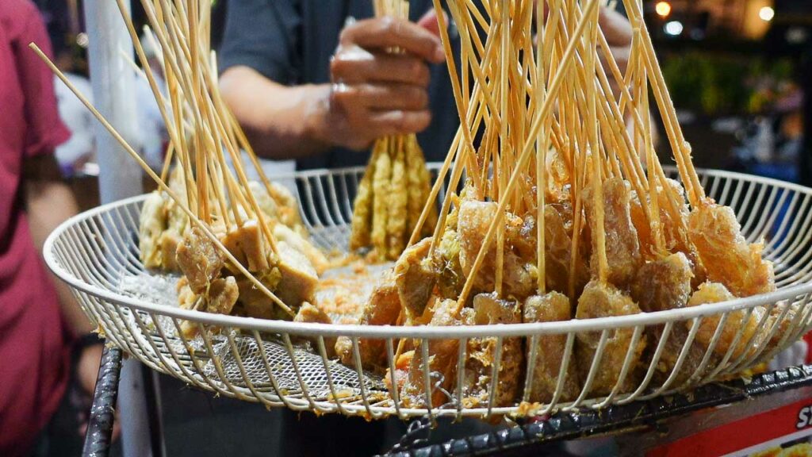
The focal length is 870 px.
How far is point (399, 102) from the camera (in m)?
0.733
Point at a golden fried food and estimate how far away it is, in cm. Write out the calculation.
Pixel: (380, 199)
Opposite edges: (378, 258), (382, 140)
Size in pixels = √((382 - 378)² + (258 - 140)²) = 118 px
Physical size ≈ 9.6 cm
Distance from the camera = focal length × physical size / size in pixels = 870 × 9.6 / 118 = 70.8 cm
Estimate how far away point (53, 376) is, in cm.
72.8
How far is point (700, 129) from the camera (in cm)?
93.2
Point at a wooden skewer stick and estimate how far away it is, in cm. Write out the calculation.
Pixel: (158, 180)
Opposite edges: (31, 43), (289, 314)
Size in pixels = √((289 - 31)² + (314 - 43)²) = 374 px
Physical size ≈ 21.4 cm
Distance from the camera = focal length × physical size / size in pixels = 870 × 21.4 / 374 = 49.8 cm
